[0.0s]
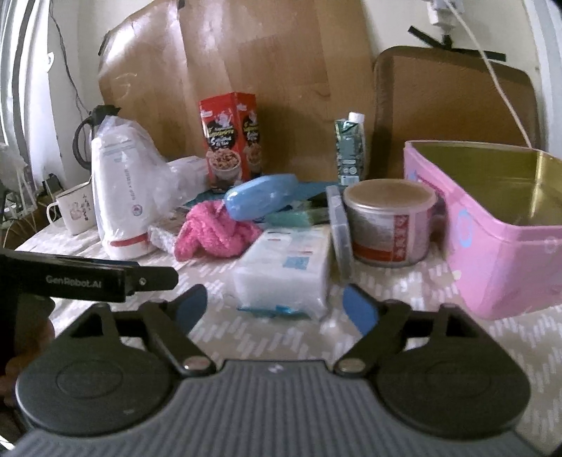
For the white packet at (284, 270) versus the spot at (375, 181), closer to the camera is the white packet at (284, 270).
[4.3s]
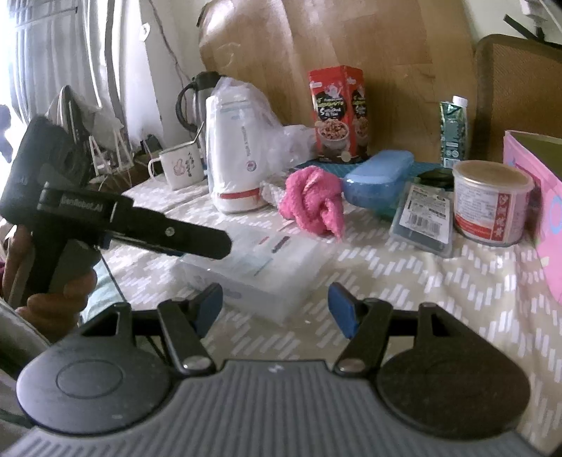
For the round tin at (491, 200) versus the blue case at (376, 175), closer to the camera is the round tin.
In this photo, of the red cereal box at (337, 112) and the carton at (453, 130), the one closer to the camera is the carton.
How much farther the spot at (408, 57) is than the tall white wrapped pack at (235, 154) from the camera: 7 cm.
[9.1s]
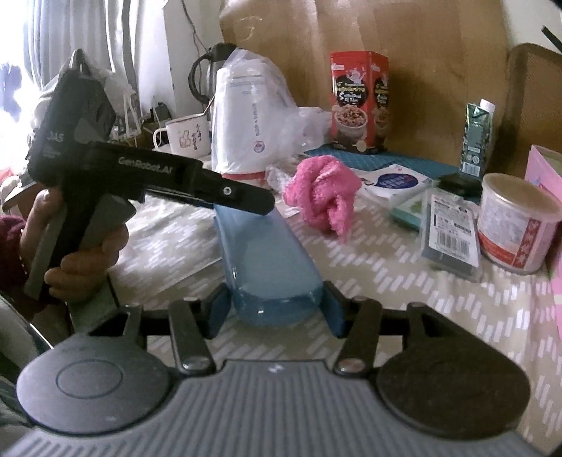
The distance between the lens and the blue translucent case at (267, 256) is 13 cm.
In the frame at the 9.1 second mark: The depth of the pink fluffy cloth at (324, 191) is 20 cm.
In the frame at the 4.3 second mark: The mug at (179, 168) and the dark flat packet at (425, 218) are 45 cm apart.
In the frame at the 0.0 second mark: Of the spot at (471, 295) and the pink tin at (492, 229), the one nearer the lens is the pink tin at (492, 229).
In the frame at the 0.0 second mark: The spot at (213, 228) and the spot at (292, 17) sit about 45 cm from each other.
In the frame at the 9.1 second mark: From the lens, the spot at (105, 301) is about 17 cm away.
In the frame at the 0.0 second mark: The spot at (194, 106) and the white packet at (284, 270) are 54 cm apart.
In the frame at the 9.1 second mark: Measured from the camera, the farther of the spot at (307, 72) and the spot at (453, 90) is the spot at (307, 72).
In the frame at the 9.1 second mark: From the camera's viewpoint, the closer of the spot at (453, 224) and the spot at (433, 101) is the spot at (453, 224).
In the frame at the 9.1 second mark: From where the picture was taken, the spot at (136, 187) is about 14 cm away.
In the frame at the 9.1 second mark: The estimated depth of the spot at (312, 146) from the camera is 33 cm.
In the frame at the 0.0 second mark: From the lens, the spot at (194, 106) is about 56 cm away.
